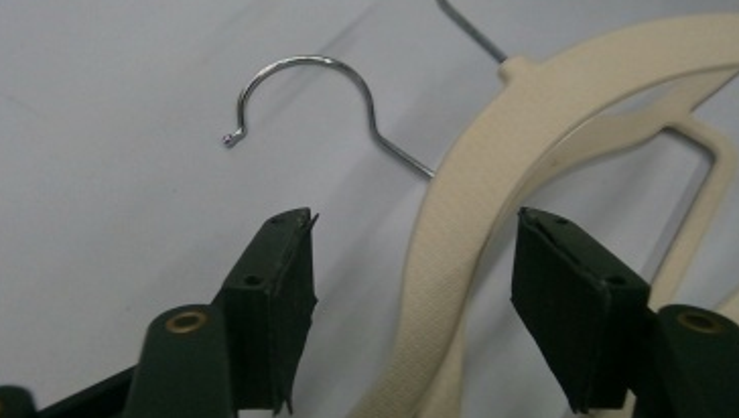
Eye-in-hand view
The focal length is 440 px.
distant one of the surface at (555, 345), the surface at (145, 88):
surface at (145, 88)
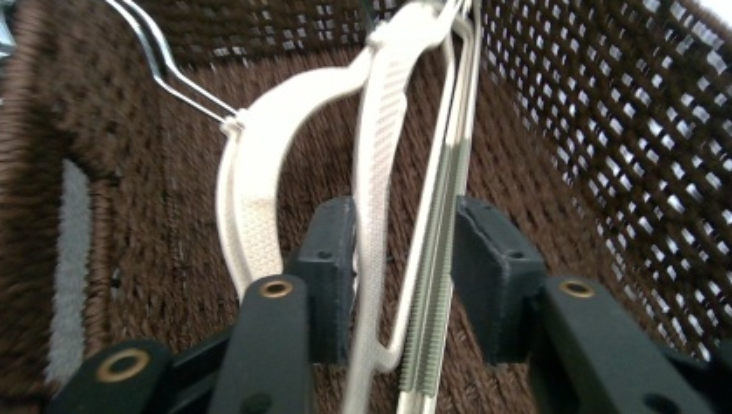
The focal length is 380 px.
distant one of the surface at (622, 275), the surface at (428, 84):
surface at (428, 84)
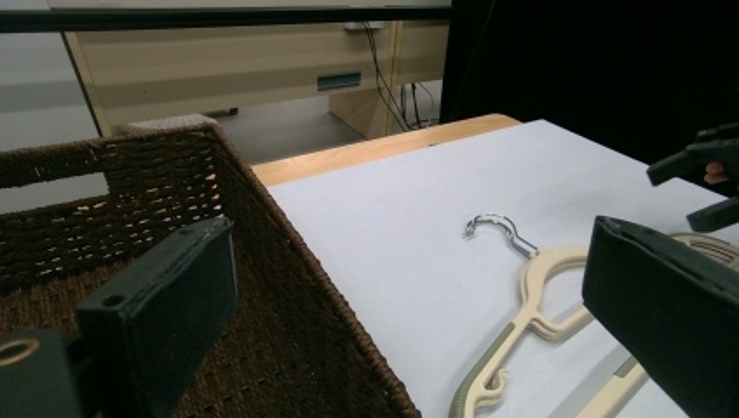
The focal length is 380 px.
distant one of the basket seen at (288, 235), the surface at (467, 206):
surface at (467, 206)
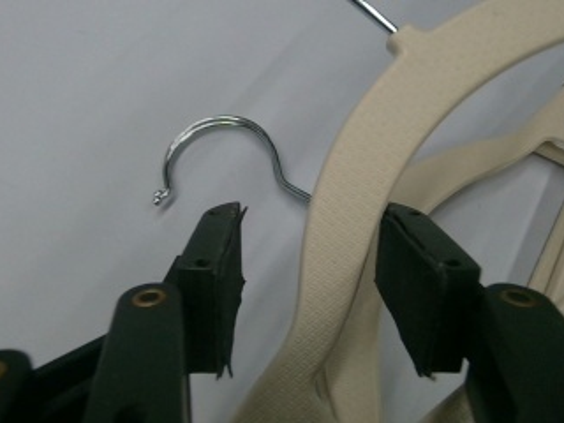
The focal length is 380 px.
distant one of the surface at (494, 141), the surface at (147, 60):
surface at (147, 60)
